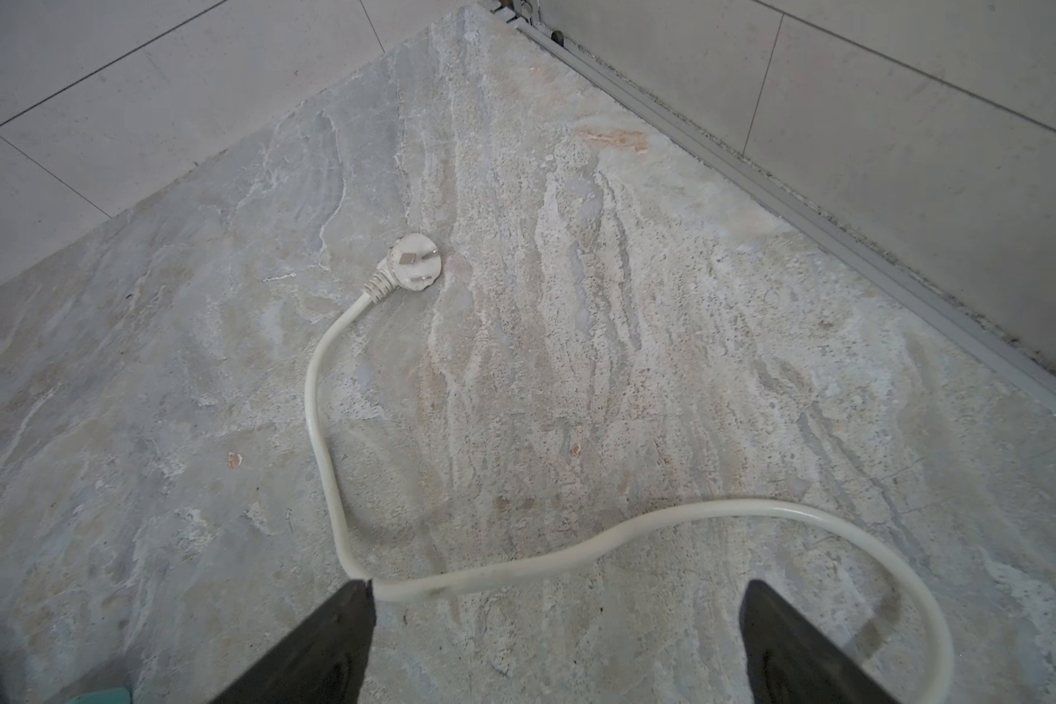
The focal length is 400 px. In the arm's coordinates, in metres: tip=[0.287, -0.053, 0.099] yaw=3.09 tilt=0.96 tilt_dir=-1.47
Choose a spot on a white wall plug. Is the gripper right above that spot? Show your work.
White wall plug: at (414, 266)
Going straight down, the gripper lands at: (585, 601)
Error right in the picture ≈ -0.095 m
Error up in the picture ≈ 0.172 m
Picture right, in the arm's axes = (cos(yaw), sin(yaw)) = (cos(3.09), sin(3.09)) = (-0.999, 0.052)
Picture up, in the arm's axes = (-sin(yaw), cos(yaw)) = (-0.052, -0.999)
Move = error right × picture right + error up × picture up = -0.095 × (-0.999, 0.052) + 0.172 × (-0.052, -0.999) = (0.086, -0.177) m
Target = tip + move = (0.287, -0.053) + (0.086, -0.177) = (0.373, -0.230) m
Length of the move = √(0.086² + (-0.177)²) = 0.197 m
Lined up (within 0.02 m)? 0.197 ≥ 0.02, so no
